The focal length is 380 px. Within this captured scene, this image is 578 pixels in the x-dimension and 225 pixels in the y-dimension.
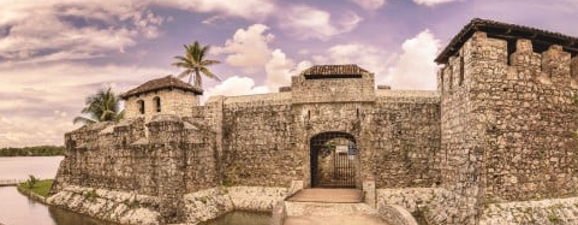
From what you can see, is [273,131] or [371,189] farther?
[273,131]

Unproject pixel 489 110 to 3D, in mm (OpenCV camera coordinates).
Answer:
(7225, -90, 12926)

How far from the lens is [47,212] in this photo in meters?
24.5

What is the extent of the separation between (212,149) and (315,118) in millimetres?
5704

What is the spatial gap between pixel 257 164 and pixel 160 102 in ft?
24.1

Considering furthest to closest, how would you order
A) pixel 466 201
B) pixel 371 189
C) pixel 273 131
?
1. pixel 273 131
2. pixel 371 189
3. pixel 466 201

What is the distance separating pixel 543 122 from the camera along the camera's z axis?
531 inches

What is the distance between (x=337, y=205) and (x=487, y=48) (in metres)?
8.48

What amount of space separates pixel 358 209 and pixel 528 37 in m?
9.54

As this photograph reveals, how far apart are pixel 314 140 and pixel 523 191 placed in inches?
405

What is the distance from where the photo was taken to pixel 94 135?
83.8 ft

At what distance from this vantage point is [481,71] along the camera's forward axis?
42.5ft

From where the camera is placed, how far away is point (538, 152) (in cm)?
1338

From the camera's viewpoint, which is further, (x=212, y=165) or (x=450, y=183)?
(x=212, y=165)

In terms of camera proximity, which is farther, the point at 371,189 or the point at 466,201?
the point at 371,189

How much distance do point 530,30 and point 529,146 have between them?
4.33m

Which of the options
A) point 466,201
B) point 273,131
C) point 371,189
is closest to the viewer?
point 466,201

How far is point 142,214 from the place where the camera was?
718 inches

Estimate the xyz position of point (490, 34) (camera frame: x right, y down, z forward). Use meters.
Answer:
(7.50, -2.91, 13.36)

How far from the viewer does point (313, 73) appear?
1955 centimetres

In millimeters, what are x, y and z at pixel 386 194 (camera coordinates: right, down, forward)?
(4733, 3960, 18041)

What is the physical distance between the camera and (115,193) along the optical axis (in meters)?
22.0

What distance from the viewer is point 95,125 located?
86.4 feet
